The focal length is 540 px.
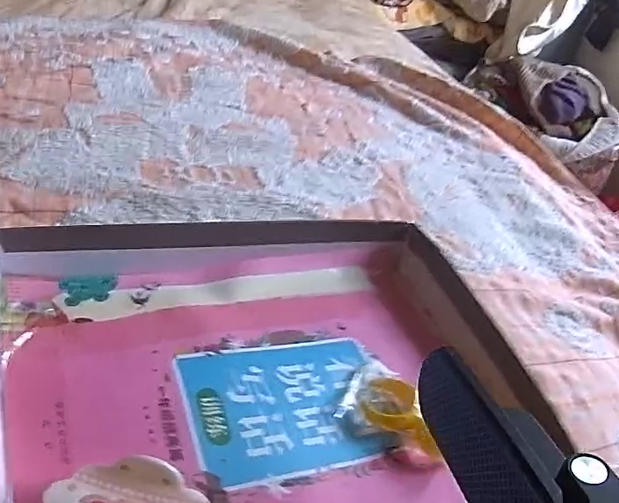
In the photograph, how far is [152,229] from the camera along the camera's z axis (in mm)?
321

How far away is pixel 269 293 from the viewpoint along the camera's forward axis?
0.359 m

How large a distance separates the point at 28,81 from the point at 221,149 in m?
0.217

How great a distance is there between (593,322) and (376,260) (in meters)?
0.231

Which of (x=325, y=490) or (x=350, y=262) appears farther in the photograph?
(x=350, y=262)

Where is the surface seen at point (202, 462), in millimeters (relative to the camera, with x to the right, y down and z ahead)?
(-48, 104, 249)

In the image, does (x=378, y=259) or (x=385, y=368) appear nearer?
(x=385, y=368)

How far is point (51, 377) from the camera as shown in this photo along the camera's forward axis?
9.94 inches

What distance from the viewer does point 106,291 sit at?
312mm

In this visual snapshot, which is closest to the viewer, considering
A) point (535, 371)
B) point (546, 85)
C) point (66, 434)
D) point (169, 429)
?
point (66, 434)

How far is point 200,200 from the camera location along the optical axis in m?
0.413

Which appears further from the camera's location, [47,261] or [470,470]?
[47,261]

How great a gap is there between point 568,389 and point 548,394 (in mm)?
24

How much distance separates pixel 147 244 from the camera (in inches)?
12.73

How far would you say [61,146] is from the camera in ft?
1.343

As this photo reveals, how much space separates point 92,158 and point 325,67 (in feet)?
1.350

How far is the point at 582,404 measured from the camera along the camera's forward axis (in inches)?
14.31

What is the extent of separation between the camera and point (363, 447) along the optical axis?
0.289m

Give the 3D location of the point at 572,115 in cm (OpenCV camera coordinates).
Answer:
(82.1, -38.4, 148.1)

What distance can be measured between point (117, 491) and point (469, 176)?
52.6cm

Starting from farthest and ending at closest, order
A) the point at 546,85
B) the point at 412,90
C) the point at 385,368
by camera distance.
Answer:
the point at 546,85, the point at 412,90, the point at 385,368

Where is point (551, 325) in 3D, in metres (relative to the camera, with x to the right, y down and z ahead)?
(0.209, 0.065, 0.428)

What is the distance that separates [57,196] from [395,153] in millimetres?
368
